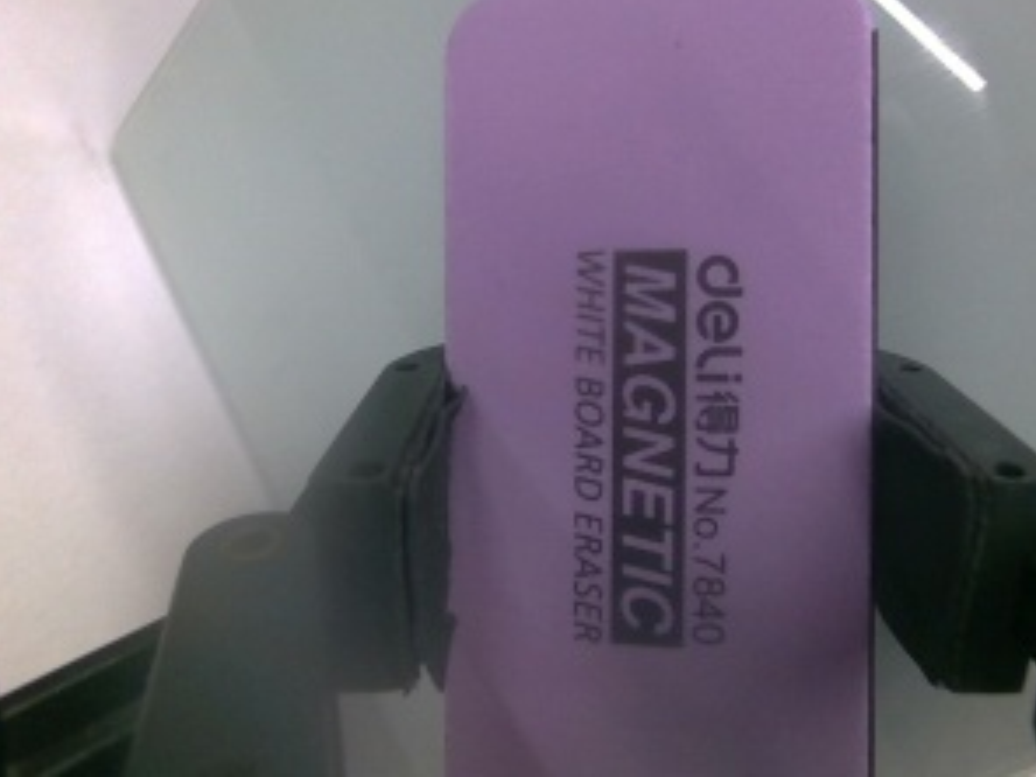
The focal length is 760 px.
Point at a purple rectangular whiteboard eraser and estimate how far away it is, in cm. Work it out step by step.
Pixel: (659, 99)
Endpoints: (453, 370), (869, 370)
Apparent size = 869 − 453 = 416 px
Real size ≈ 4.7 cm
Depth = focal length × real size ÷ apparent size = 760 × 4.7 ÷ 416 = 8.6 cm
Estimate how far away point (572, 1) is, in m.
0.087
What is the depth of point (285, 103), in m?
0.166
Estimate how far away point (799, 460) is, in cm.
8.3
